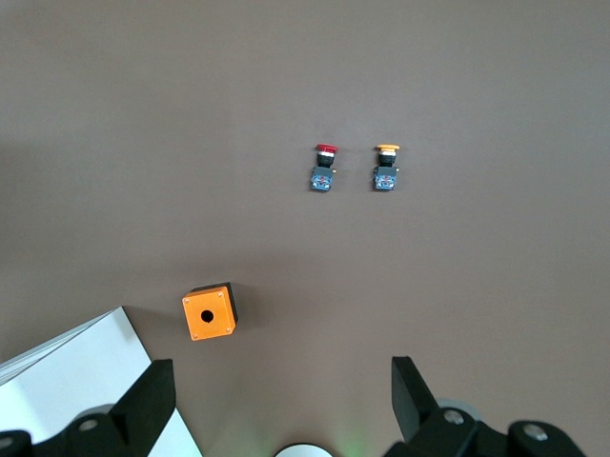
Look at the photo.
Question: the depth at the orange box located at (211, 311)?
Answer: Somewhere near 63.0 cm.

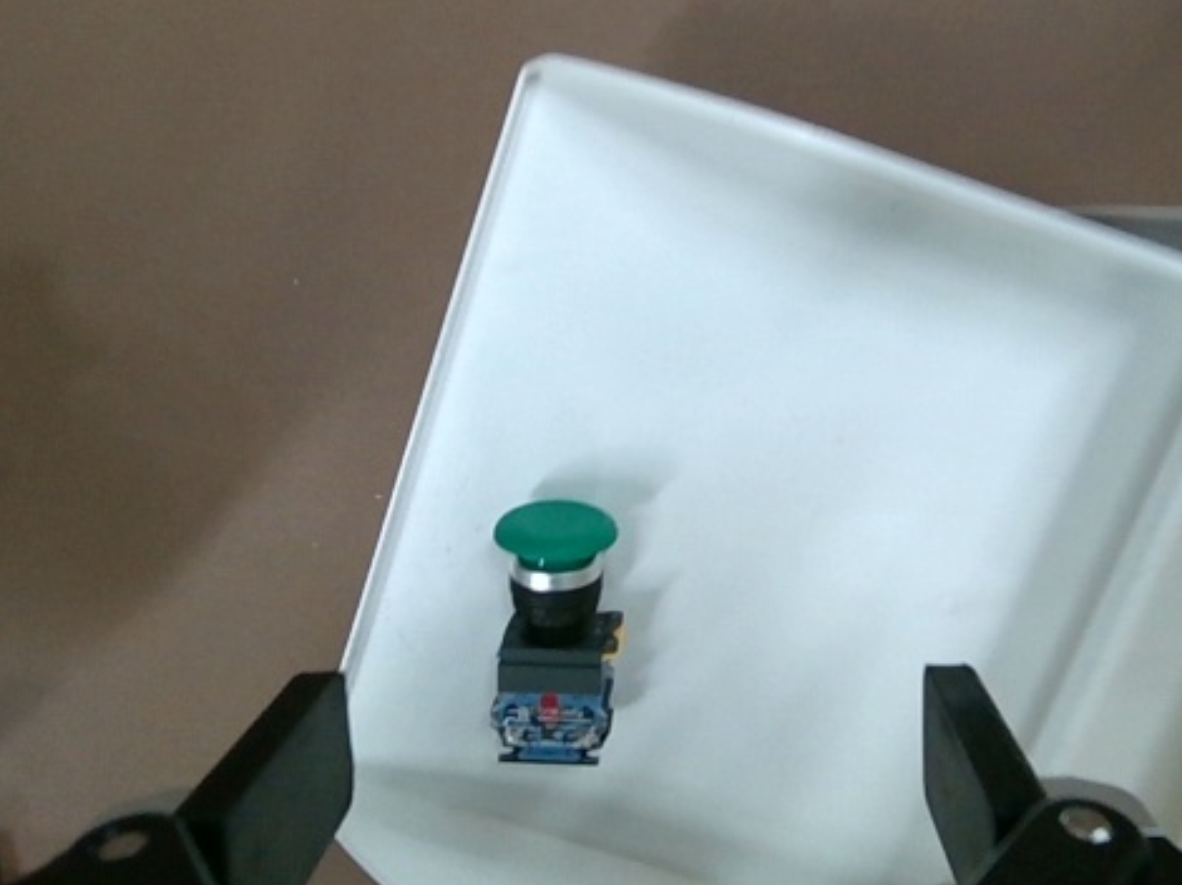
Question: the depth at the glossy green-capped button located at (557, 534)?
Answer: Somewhere near 30.2 cm.

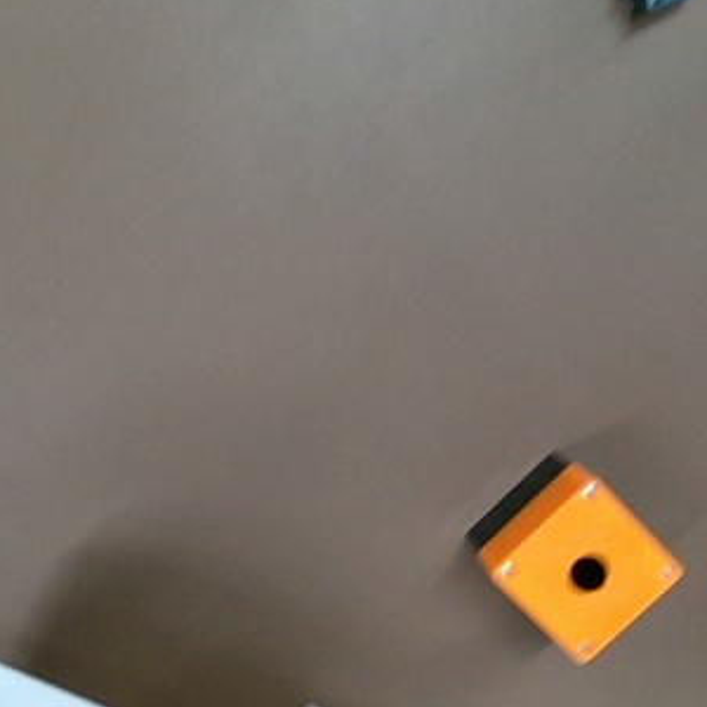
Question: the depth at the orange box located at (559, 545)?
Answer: Somewhere near 47.3 cm.

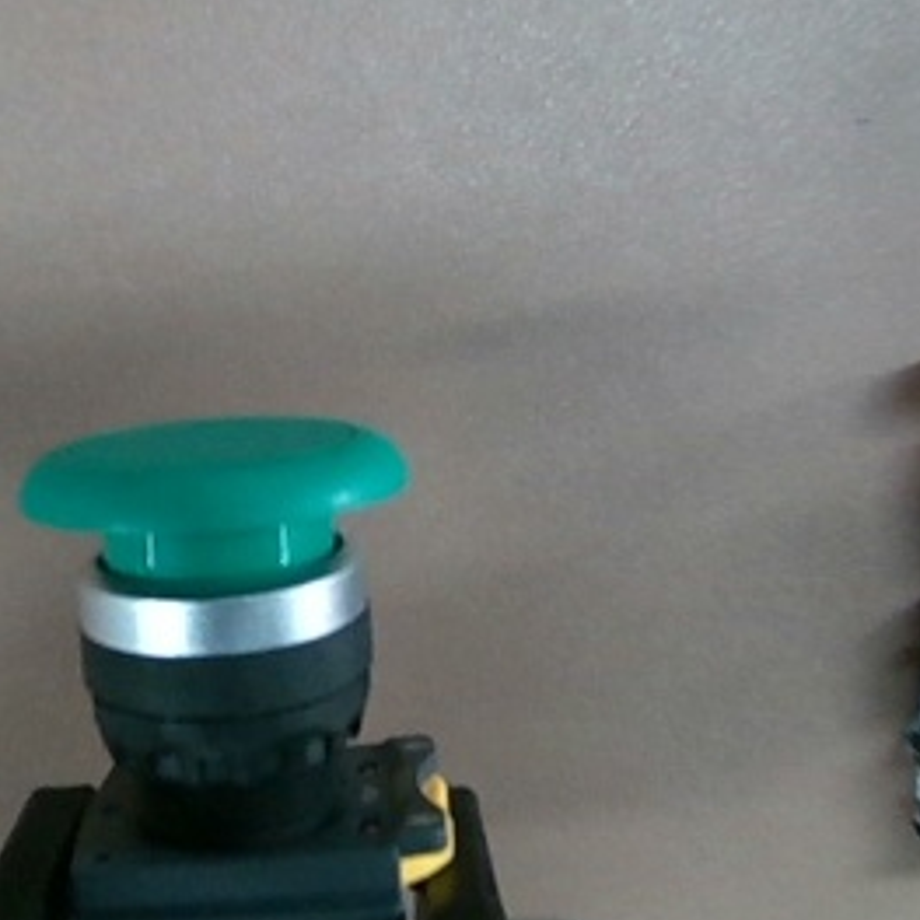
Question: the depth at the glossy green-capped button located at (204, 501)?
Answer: Somewhere near 12.6 cm.

